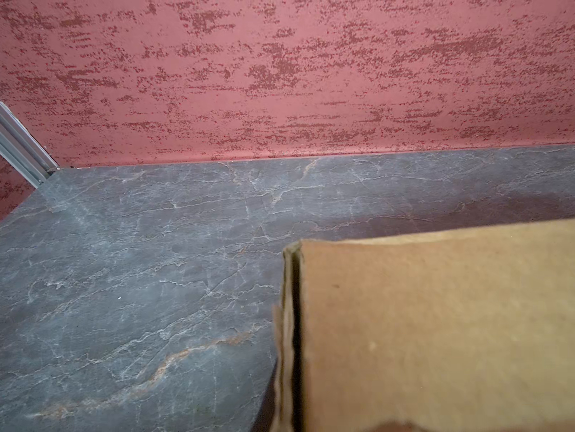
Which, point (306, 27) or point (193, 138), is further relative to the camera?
point (193, 138)

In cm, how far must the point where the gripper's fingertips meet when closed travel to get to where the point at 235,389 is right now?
13.0

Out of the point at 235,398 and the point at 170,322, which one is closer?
the point at 235,398

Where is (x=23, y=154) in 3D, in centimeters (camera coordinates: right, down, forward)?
(-43.3, -9.4, 42.2)

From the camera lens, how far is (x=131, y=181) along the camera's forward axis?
0.39 metres

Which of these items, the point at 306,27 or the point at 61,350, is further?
the point at 306,27

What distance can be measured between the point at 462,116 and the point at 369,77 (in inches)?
6.14

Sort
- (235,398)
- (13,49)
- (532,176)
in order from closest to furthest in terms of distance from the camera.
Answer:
(235,398) < (532,176) < (13,49)

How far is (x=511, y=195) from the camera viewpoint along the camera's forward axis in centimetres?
28.2

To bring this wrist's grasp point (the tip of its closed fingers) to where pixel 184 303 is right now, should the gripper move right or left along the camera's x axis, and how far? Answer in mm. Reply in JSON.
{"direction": "left", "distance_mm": 104}

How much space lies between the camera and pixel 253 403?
0.603 ft

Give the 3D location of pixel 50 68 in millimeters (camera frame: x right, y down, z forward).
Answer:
(-325, -190, 350)

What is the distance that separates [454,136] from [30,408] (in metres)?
0.56

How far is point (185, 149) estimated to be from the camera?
0.43 m

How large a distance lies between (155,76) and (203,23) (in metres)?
0.10

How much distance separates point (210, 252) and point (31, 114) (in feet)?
1.27

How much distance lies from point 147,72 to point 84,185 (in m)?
0.19

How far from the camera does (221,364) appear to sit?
0.20 m

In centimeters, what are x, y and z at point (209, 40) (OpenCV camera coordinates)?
(-9.6, -20.4, 30.7)

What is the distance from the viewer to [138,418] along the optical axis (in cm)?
18.8

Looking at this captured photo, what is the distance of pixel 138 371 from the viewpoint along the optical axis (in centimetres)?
20.9

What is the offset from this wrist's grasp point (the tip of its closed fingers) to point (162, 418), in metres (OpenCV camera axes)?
(-0.097, 0.090, 0.092)

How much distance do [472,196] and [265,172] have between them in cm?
27.6

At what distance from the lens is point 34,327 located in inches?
9.73

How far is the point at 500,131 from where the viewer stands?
0.36m

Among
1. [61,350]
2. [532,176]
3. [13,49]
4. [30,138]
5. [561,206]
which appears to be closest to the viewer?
[61,350]

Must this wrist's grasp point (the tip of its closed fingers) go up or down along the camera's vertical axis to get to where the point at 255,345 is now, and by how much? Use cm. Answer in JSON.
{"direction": "down", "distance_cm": 5.3}
